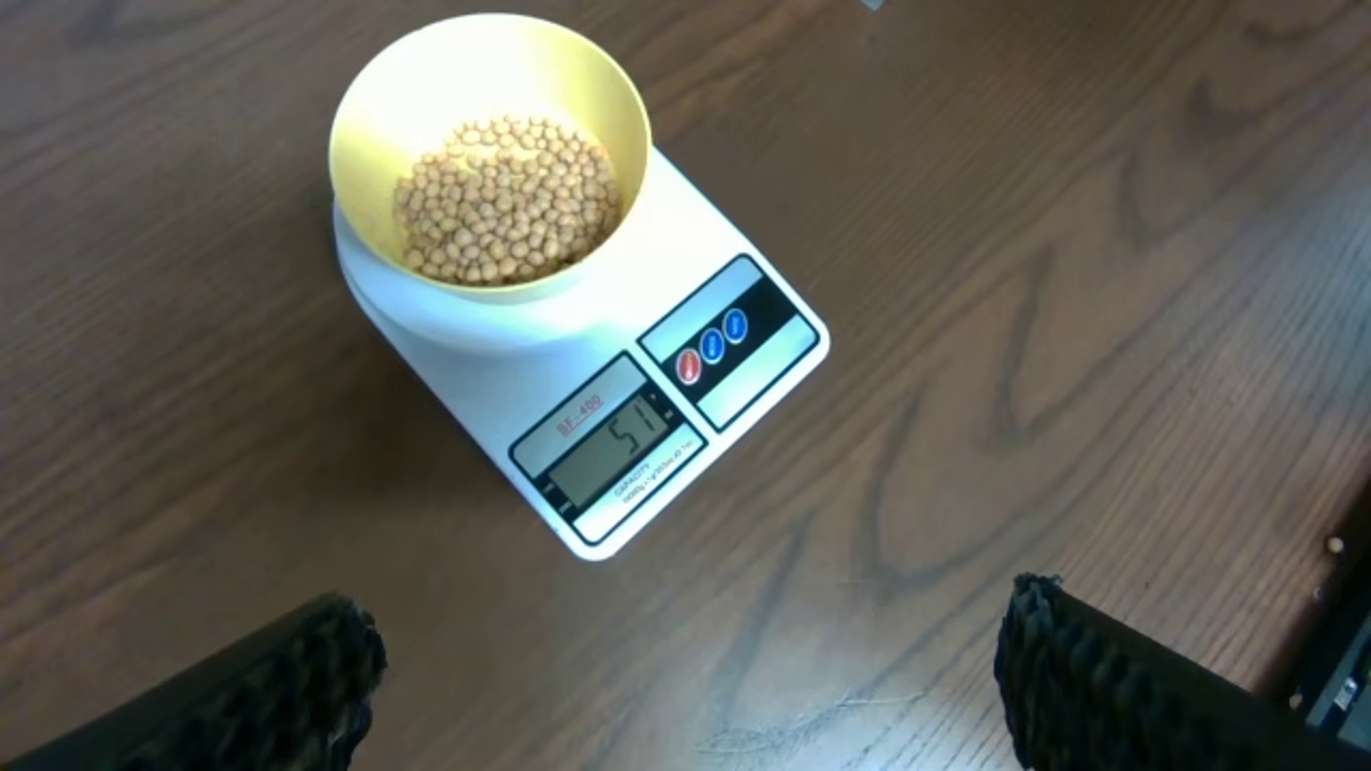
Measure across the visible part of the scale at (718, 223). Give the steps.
Real size: about 15.0 cm
Edges: (447, 406), (690, 187)
Size in pixels = sqrt((690 - 447)^2 + (406 - 187)^2) = 327 px
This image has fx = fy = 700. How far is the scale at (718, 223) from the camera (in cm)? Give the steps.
Distance from the camera = focal length * real size / size in pixels = 700 * 15.0 / 327 = 32.1 cm
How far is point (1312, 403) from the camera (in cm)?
35.3
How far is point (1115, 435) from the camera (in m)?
0.34
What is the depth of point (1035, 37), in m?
0.41
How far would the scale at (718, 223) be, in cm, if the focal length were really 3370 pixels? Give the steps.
Distance from the camera = focal length * real size / size in pixels = 3370 * 15.0 / 327 = 154.6 cm
